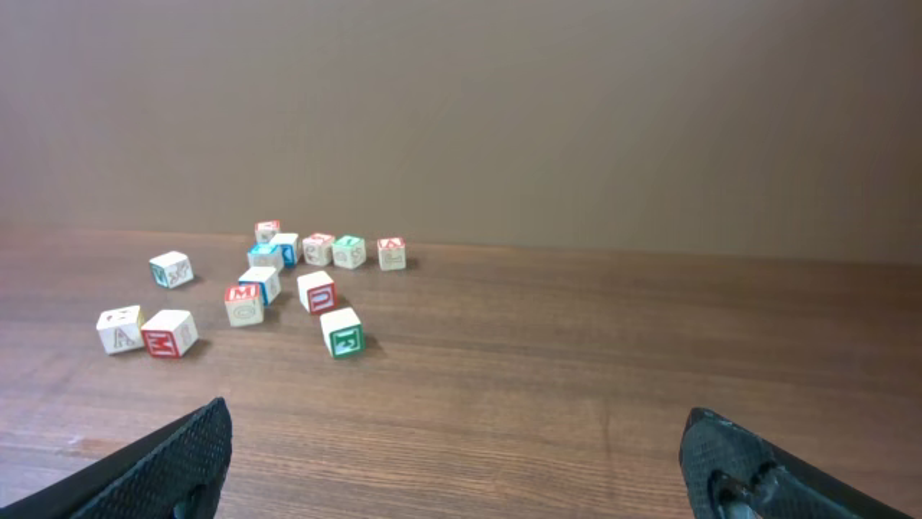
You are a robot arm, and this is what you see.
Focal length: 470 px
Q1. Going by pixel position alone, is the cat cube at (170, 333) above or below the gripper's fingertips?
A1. above

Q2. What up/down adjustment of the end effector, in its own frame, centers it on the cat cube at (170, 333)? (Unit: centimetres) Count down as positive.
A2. 16

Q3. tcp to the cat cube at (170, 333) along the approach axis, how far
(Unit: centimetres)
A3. 27

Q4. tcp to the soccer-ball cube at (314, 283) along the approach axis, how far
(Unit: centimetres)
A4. 35

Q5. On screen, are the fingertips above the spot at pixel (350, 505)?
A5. yes

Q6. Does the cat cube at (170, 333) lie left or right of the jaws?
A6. left

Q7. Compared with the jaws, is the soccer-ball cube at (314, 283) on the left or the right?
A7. left

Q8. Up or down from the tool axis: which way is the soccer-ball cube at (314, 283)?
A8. down

